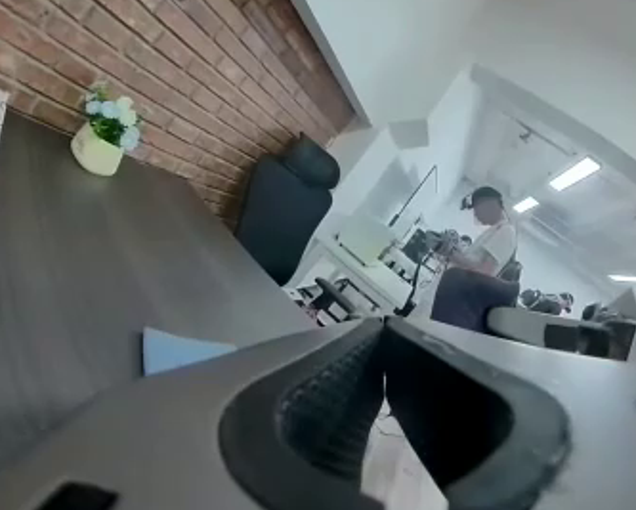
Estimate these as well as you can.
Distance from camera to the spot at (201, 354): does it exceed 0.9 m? no
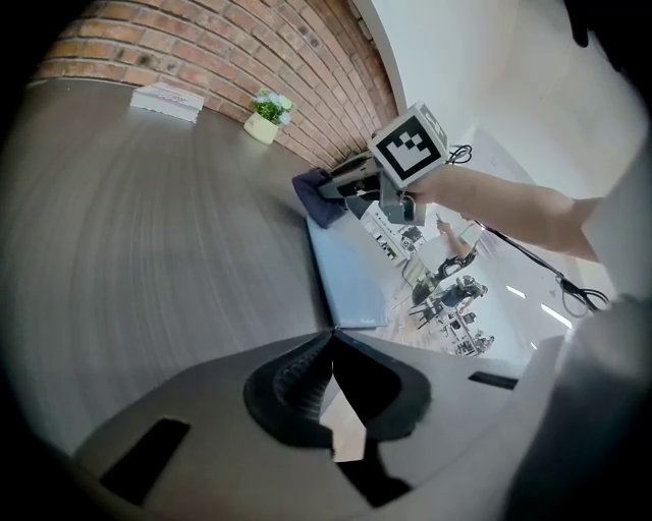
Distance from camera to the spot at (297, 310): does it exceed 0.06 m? yes
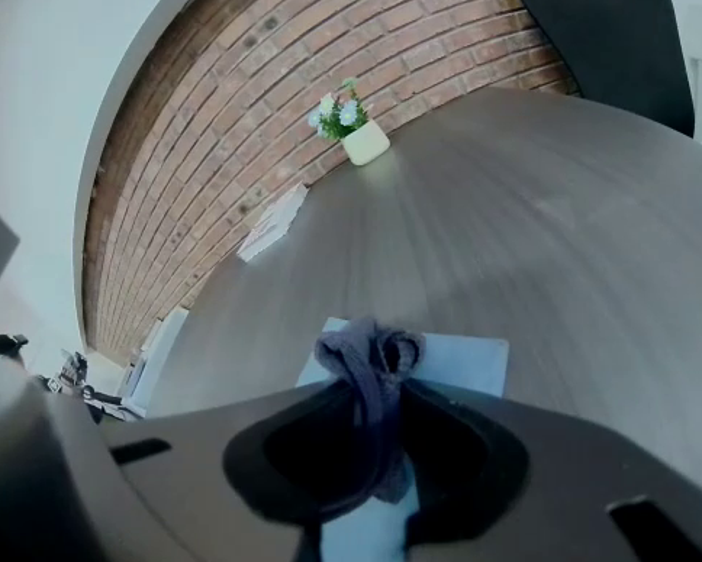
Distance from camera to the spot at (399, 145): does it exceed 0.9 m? no
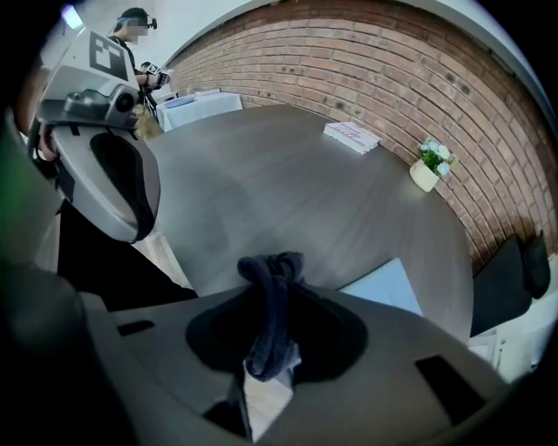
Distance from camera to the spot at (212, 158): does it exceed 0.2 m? yes
